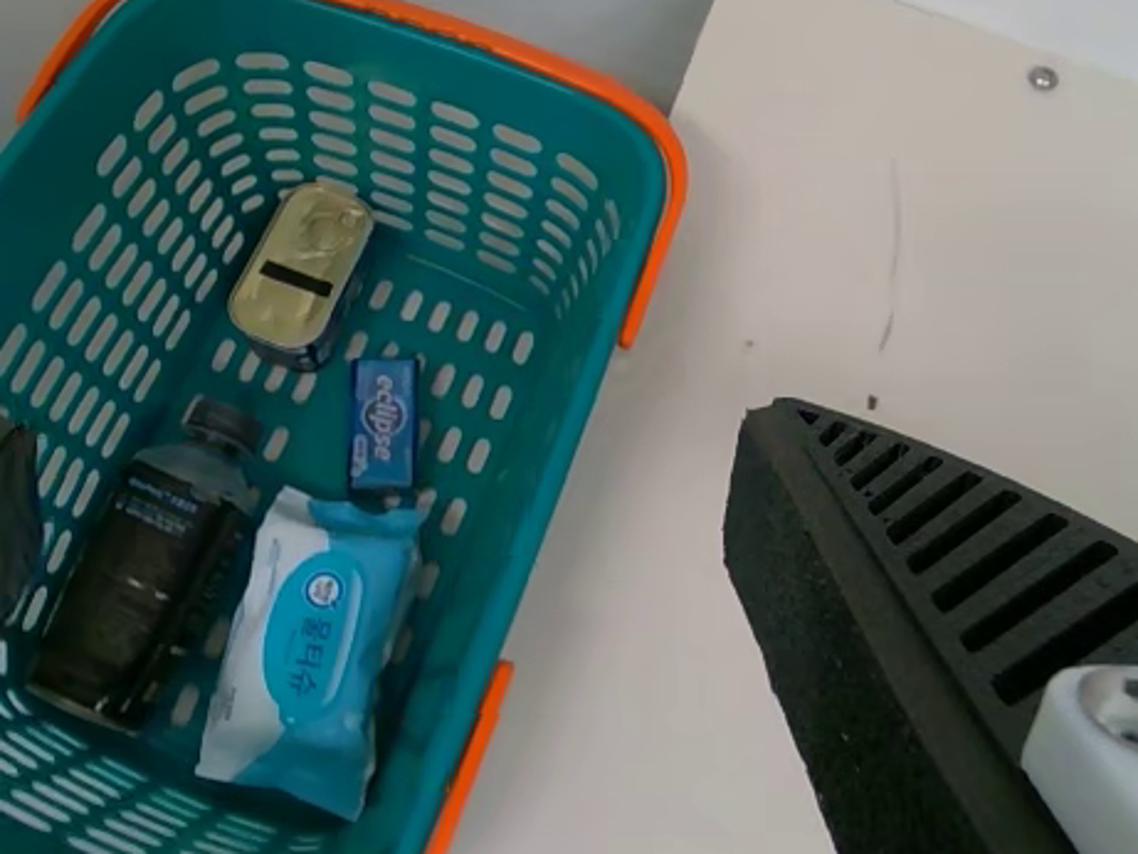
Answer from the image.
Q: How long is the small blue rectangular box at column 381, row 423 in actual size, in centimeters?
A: 7.7 cm
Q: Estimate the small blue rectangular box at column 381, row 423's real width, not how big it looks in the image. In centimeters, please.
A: 3.5 cm
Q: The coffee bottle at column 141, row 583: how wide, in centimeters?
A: 8.1 cm
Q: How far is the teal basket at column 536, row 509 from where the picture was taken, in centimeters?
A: 33.7 cm
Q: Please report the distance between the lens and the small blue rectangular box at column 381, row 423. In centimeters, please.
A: 53.2 cm
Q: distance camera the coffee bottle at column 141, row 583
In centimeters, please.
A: 45.7 cm
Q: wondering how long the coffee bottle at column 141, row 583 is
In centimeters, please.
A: 16.3 cm
